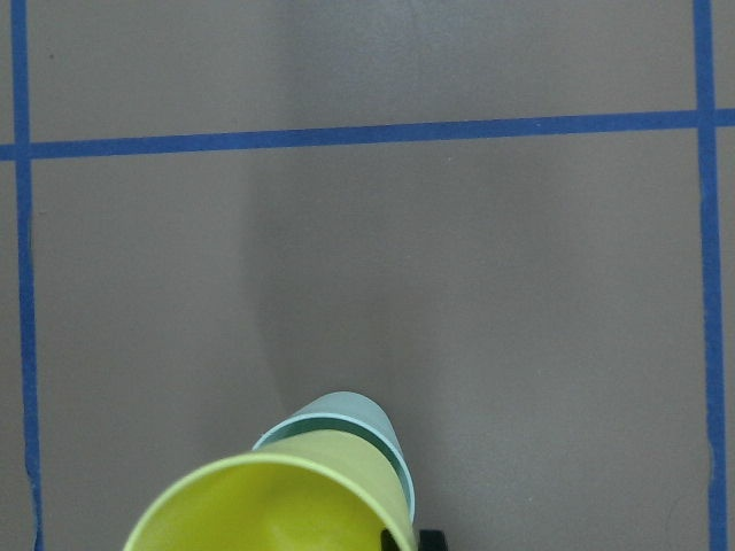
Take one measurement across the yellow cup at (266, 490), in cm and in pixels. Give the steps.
Real size ≈ 7.6 cm
Edges: (165, 490), (402, 490)
Size in pixels = 402 - 165 = 237 px
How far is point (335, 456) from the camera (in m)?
0.174
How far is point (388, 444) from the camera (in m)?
0.233
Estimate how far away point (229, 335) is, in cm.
31.7
